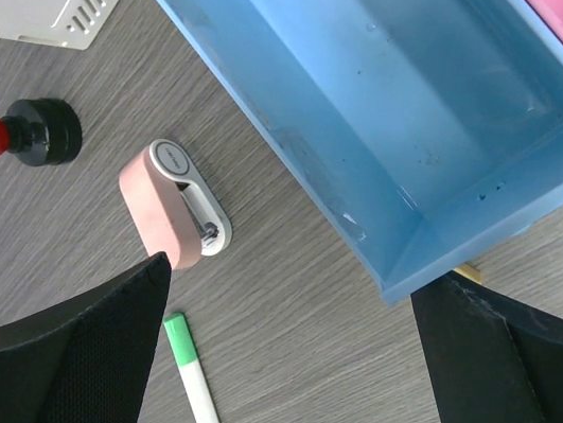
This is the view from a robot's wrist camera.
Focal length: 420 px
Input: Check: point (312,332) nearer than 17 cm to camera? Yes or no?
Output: no
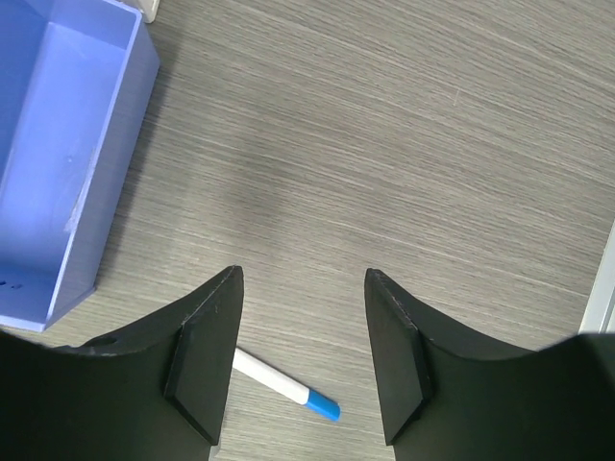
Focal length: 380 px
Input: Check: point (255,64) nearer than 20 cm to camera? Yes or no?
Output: no
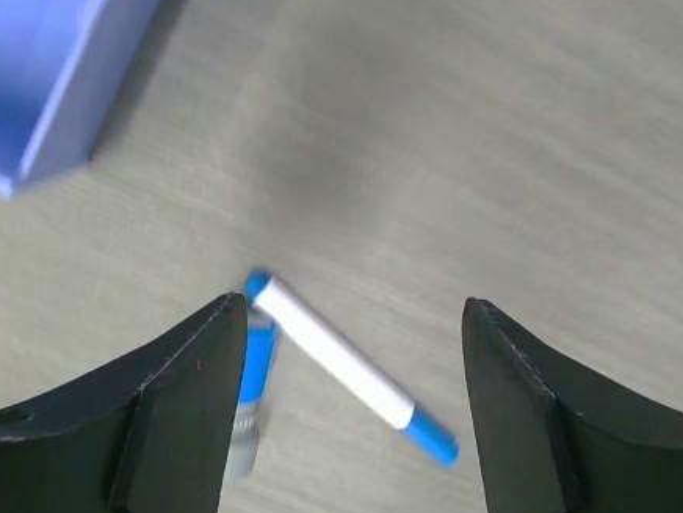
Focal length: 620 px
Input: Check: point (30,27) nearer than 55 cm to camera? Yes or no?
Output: yes
